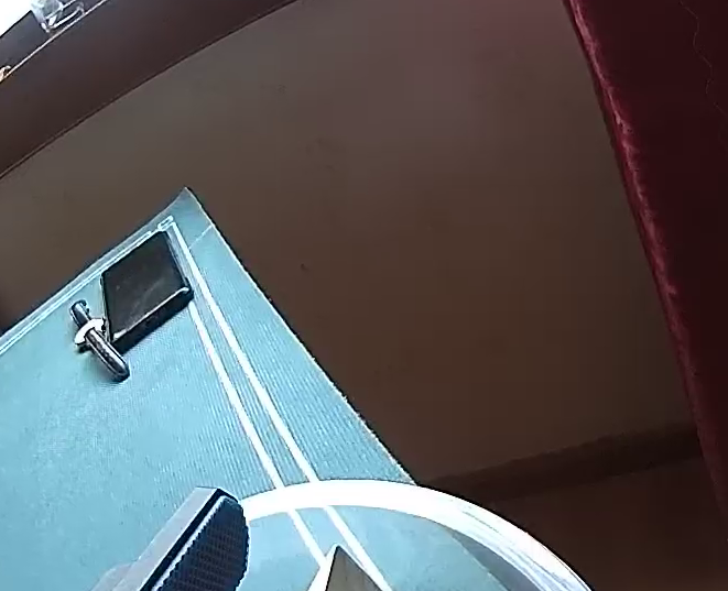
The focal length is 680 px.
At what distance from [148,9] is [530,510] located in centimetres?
87.8

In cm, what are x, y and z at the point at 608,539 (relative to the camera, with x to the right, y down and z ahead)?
(33.7, 35.5, 88.1)

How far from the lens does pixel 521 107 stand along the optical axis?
68.5 centimetres

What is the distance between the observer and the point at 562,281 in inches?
31.29

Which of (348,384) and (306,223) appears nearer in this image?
(306,223)

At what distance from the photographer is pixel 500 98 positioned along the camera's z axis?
68.4 centimetres

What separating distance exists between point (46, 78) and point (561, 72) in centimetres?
63.4

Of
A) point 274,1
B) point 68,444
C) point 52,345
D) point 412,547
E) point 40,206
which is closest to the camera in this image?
point 412,547

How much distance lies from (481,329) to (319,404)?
56.7 cm

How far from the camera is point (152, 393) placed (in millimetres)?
406

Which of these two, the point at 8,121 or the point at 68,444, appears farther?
the point at 8,121

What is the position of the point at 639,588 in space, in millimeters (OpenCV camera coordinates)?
(353, 401, 799)

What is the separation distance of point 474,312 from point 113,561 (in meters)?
0.616

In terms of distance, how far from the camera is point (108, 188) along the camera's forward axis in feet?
2.802

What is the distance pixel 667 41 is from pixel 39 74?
2.463 feet

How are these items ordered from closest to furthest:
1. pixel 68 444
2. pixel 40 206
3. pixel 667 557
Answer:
pixel 68 444, pixel 667 557, pixel 40 206

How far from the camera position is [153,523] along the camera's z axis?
30.8 cm

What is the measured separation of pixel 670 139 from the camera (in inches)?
15.92

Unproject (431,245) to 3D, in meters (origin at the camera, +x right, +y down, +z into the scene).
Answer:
(0.079, -0.059, 0.803)

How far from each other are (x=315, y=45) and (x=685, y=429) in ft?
2.349

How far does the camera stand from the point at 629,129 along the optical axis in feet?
1.371

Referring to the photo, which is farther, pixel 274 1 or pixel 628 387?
pixel 628 387

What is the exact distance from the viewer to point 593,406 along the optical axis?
35.47 inches
